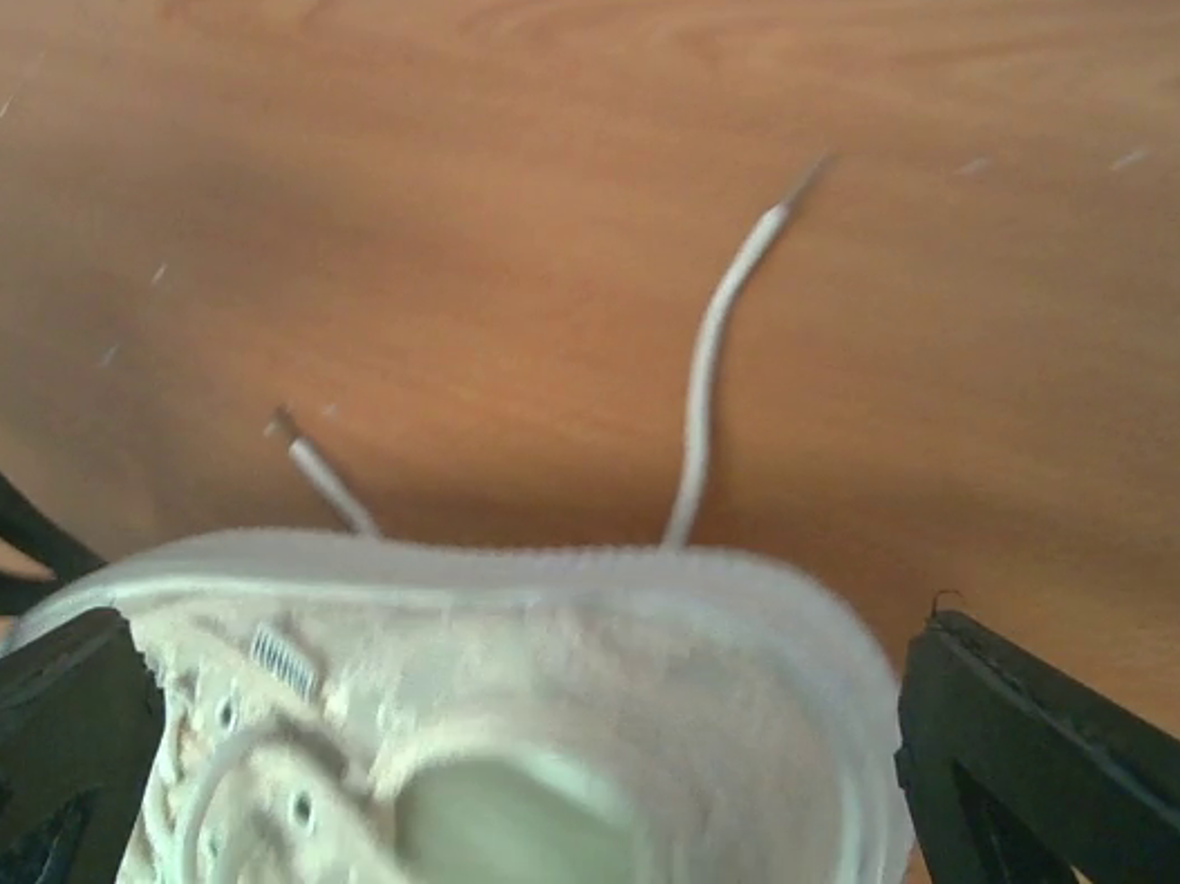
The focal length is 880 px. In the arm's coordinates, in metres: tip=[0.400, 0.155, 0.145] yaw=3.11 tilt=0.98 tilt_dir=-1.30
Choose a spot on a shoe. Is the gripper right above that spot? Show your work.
Shoe: at (319, 699)
Going straight down, the gripper lands at: (716, 716)
Gap right in the image: about -0.082 m
Gap up in the image: about 0.003 m
Image right, in the arm's axes = (cos(yaw), sin(yaw)) = (cos(3.11), sin(3.11)) = (-1.000, 0.032)
Image up, in the arm's axes = (-sin(yaw), cos(yaw)) = (-0.032, -1.000)
Move = gap right * image right + gap up * image up = -0.082 * (-1.000, 0.032) + 0.003 * (-0.032, -1.000) = (0.082, -0.006) m
Goal = tip + move = (0.400, 0.155) + (0.082, -0.006) = (0.482, 0.149) m
Length of the move = sqrt(0.082^2 + (-0.006)^2) = 0.082 m
Lined up (within 0.02 m)? 0.082 >= 0.02, so no
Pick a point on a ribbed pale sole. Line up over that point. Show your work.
Ribbed pale sole: at (746, 598)
Going straight down, the gripper lands at: (716, 716)
Gap right in the image: about 0.006 m
Gap up in the image: about 0.023 m
Image right, in the arm's axes = (cos(yaw), sin(yaw)) = (cos(3.11), sin(3.11)) = (-1.000, 0.032)
Image up, in the arm's axes = (-sin(yaw), cos(yaw)) = (-0.032, -1.000)
Move = gap right * image right + gap up * image up = 0.006 * (-1.000, 0.032) + 0.023 * (-0.032, -1.000) = (-0.007, -0.023) m
Goal = tip + move = (0.400, 0.155) + (-0.007, -0.023) = (0.393, 0.132) m
Length of the move = sqrt((-0.007)^2 + (-0.023)^2) = 0.024 m
Lined up before moving (within 0.02 m)? 0.024 >= 0.02, so no
